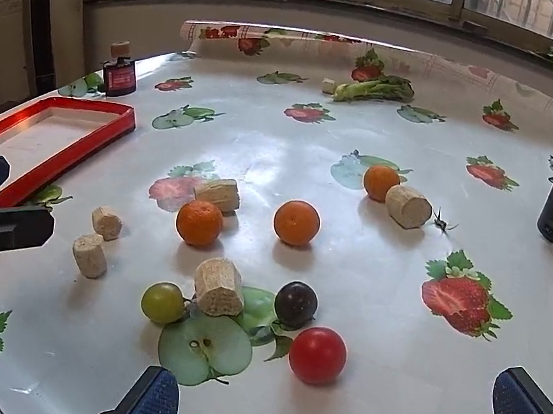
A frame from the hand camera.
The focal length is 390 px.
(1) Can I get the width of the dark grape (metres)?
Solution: 0.028 meters.
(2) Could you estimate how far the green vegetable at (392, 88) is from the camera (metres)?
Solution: 0.636 meters.
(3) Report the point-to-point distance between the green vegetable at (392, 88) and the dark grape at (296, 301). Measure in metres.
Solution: 0.526 meters.
